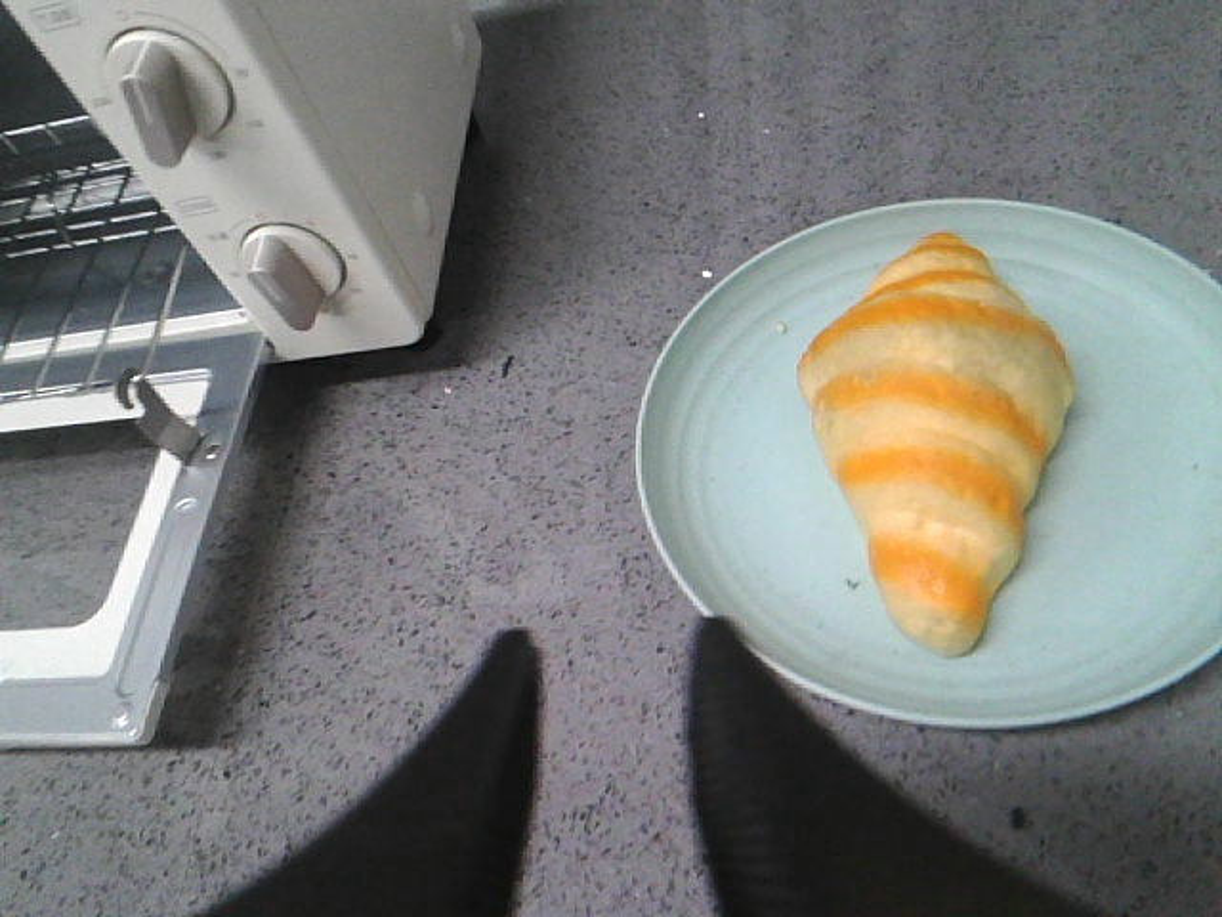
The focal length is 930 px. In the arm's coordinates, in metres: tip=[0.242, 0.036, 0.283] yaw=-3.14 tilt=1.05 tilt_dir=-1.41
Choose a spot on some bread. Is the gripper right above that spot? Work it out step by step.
Bread: pixel (936, 386)
Going straight down, the gripper lands: below the image
Gap right in the image: about 0.067 m
Gap up in the image: about 0.139 m
Image right, in the arm's axes = (cos(yaw), sin(yaw)) = (cos(-3.14), sin(-3.14)) = (-1.000, -0.002)
Image up, in the arm's axes = (-sin(yaw), cos(yaw)) = (0.002, -1.000)
Move = gap right * image right + gap up * image up = 0.067 * (-1.000, -0.002) + 0.139 * (0.002, -1.000) = (-0.067, -0.139) m
Goal = tip + move = (0.242, 0.036) + (-0.067, -0.139) = (0.175, -0.103) m
Distance to move = sqrt((-0.067)^2 + (-0.139)^2) = 0.154 m
Lined up (within 0.02 m)? 0.154 >= 0.02, so no
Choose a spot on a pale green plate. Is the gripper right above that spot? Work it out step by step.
Pale green plate: pixel (1110, 606)
Going straight down, the gripper lands: below the image
Gap right in the image: about 0.102 m
Gap up in the image: about 0.082 m
Image right, in the arm's axes = (cos(yaw), sin(yaw)) = (cos(-3.14), sin(-3.14)) = (-1.000, -0.002)
Image up, in the arm's axes = (-sin(yaw), cos(yaw)) = (0.002, -1.000)
Move = gap right * image right + gap up * image up = 0.102 * (-1.000, -0.002) + 0.082 * (0.002, -1.000) = (-0.102, -0.082) m
Goal = tip + move = (0.242, 0.036) + (-0.102, -0.082) = (0.140, -0.046) m
Distance to move = sqrt((-0.102)^2 + (-0.082)^2) = 0.131 m
Lined up (within 0.02 m)? 0.131 >= 0.02, so no
